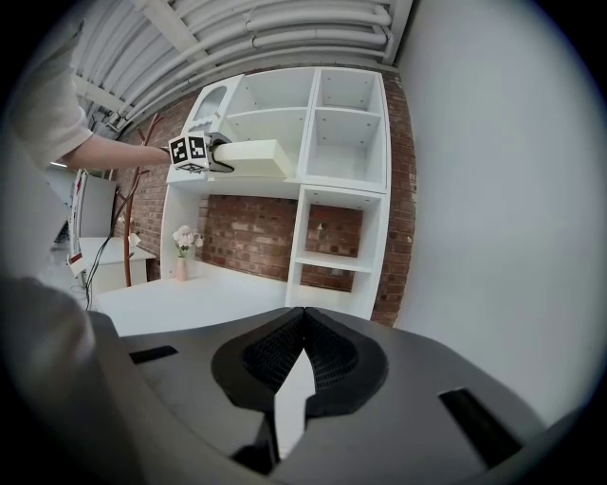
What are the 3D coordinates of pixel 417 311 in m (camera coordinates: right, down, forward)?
(0.563, 0.364, 0.557)

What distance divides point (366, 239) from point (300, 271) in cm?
31.1

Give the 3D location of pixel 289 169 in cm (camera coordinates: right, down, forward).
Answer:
(-4.7, -23.0, 45.3)

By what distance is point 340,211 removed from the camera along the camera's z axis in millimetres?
741

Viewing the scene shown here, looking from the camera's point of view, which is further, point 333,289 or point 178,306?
point 333,289

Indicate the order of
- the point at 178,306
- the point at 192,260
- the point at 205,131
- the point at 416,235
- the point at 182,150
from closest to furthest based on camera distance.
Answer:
the point at 182,150, the point at 178,306, the point at 205,131, the point at 416,235, the point at 192,260

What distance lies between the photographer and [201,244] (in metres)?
0.65

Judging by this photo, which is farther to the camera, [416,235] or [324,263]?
[416,235]

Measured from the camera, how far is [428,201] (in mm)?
591

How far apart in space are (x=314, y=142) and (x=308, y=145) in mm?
135

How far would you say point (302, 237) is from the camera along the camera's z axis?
1.770 feet

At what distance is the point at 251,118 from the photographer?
1.682 ft

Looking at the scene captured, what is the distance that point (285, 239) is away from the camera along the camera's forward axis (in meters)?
0.79

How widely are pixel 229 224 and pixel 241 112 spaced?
0.65 m

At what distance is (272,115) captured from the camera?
0.49 meters

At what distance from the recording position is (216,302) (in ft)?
1.70

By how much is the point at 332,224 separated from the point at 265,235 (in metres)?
0.38

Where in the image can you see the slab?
(251, 154)
